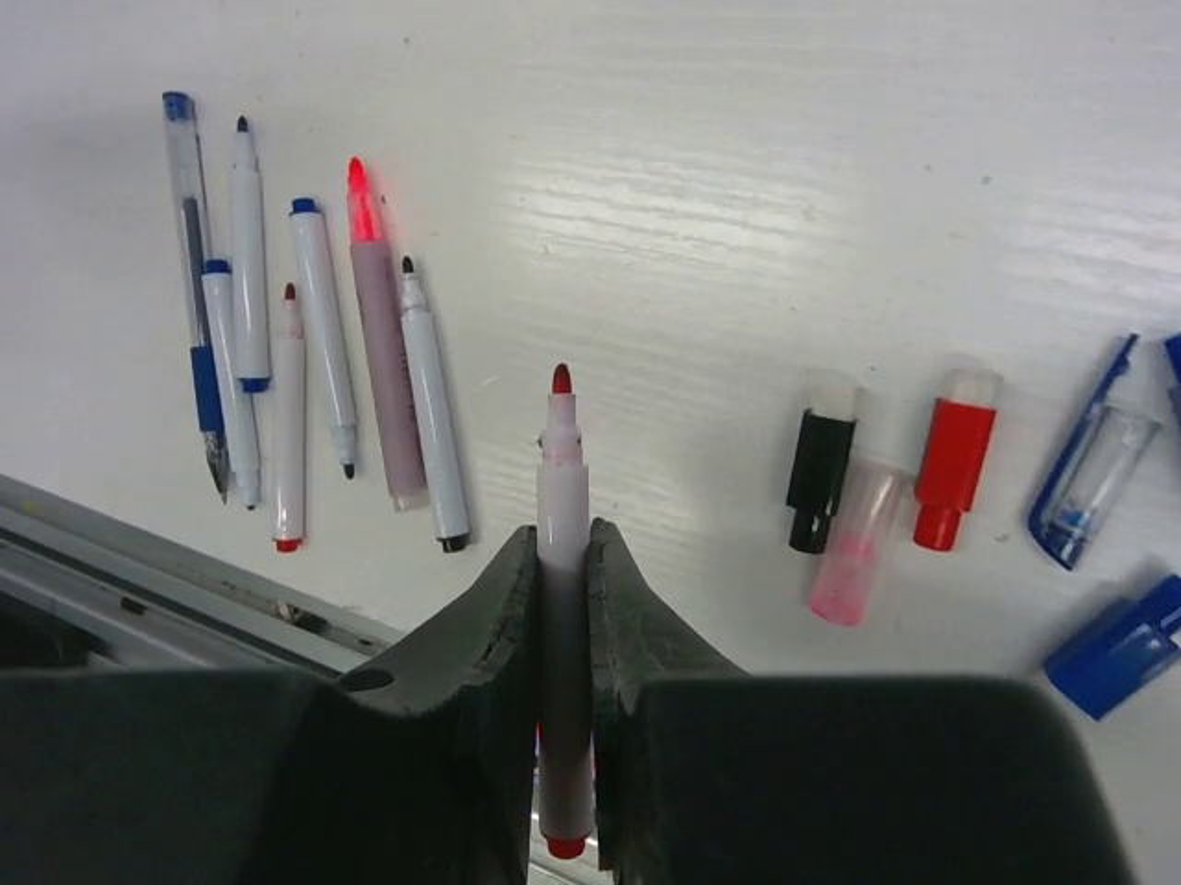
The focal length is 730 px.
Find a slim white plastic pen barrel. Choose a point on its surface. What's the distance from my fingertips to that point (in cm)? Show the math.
Where the fingertips would meet: pixel (568, 542), depth ≈ 14.9 cm
Slim white plastic pen barrel: pixel (314, 259), depth ≈ 22.4 cm
Ahead = object depth − fingertip depth = 22.4 − 14.9 = 7.5 cm
Right of the fingertips ≈ -8.1 cm
Down from the fingertips ≈ -7.8 cm
Distance = √(ahead² + right² + down²) = √(7.5² + (-8.1)² + (-7.8)²) = 13.5 cm
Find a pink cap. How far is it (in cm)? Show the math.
Location: (871, 498)
Edge pixels: (832, 622), (882, 465)
Size in pixels = √((882 − 832)² + (622 − 465)²) = 165 px
Real size ≈ 4.0 cm
Depth = focal length × real size / size in pixels = 730 × 4.0 / 165 = 17.7 cm
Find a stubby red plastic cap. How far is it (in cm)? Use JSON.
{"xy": [936, 524], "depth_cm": 16.2}
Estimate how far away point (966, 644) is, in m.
0.17
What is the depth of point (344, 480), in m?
0.24
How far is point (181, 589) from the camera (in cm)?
29.8
